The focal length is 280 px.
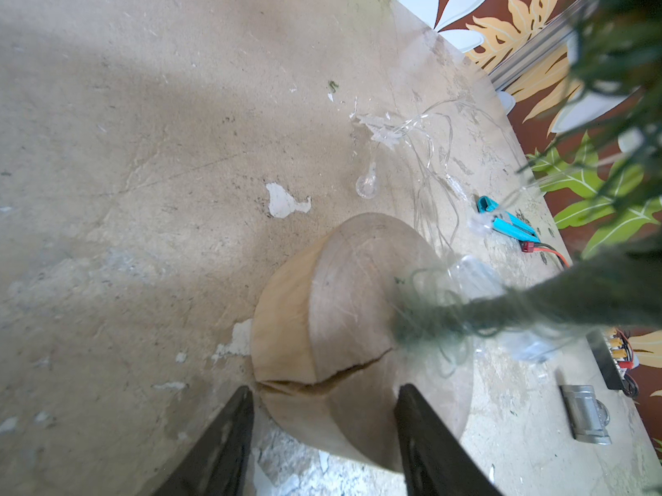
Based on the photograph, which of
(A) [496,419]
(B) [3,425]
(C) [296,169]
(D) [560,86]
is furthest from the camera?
(D) [560,86]

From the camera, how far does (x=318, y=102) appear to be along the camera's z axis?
211mm

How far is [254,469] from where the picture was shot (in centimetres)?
11.0

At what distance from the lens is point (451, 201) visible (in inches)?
11.35

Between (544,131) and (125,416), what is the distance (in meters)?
0.75

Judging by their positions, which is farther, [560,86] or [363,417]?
[560,86]

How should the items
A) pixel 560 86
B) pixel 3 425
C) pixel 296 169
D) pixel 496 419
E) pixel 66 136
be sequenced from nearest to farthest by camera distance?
1. pixel 3 425
2. pixel 66 136
3. pixel 296 169
4. pixel 496 419
5. pixel 560 86

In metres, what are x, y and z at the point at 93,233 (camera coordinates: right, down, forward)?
(-0.090, -0.005, 0.103)

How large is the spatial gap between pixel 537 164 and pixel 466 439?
23.16 inches

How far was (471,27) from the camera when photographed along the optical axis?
497 mm

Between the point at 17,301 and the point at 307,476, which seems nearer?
the point at 17,301

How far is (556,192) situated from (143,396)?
27.77 inches

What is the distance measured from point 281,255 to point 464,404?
10.5cm

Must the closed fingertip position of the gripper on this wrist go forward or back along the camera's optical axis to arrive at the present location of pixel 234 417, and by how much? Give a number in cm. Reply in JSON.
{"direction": "back", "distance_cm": 1.8}

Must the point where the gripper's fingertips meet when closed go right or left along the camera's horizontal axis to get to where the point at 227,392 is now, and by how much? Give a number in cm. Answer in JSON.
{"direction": "left", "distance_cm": 4.0}

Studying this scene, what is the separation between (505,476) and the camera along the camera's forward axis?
0.655 feet

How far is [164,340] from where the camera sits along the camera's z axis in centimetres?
10.6

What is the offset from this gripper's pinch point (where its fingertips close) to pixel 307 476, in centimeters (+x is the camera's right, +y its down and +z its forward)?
(-0.8, 4.3, 2.5)

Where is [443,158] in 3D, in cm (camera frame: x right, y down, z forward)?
(12.4, -9.3, 31.0)

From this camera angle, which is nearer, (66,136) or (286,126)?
(66,136)

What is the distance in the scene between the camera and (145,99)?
131 millimetres

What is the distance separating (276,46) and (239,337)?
7.63 inches

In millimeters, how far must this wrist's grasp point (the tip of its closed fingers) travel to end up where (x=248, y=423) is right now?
26

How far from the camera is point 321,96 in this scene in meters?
0.22

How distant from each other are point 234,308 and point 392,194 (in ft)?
0.51

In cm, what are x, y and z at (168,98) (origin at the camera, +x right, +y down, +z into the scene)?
(-8.3, -7.1, 13.9)

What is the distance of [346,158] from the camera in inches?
8.25
